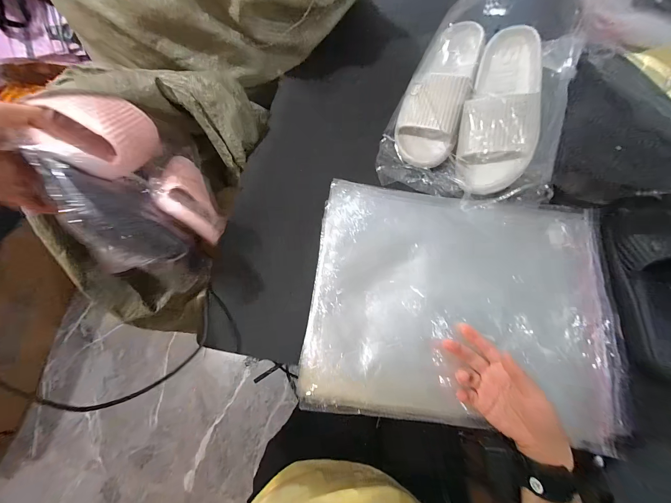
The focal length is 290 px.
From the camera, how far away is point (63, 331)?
118.4 centimetres

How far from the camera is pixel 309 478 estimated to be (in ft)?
1.398

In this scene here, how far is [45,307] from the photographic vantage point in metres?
1.138

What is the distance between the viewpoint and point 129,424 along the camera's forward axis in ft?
3.449

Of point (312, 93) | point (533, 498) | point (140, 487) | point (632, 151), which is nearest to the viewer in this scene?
point (533, 498)

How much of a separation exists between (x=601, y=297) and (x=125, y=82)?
700 mm

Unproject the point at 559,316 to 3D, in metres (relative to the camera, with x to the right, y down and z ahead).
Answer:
(0.298, 0.086, 0.380)

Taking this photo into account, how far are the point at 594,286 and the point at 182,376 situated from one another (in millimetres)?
1230

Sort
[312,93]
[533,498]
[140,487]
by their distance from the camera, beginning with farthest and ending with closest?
[140,487] > [312,93] > [533,498]

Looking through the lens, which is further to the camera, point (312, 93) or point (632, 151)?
point (312, 93)

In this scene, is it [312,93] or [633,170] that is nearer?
[633,170]

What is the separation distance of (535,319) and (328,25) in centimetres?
61.8

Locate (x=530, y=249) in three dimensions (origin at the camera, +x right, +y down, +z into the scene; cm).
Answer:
(26.9, -0.3, 39.6)

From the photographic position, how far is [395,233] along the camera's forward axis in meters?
0.417

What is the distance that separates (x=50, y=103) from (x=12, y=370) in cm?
124.7

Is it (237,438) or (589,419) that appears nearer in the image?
(589,419)

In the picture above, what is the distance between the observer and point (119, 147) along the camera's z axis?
0.333m

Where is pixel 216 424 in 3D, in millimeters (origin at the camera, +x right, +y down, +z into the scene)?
(-443, 642, 1064)

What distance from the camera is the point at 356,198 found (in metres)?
0.417

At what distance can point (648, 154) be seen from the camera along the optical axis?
40.4 cm

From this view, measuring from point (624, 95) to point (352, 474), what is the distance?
2.287 feet

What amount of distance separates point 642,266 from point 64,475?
1626 mm

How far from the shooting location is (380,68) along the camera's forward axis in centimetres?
58.1
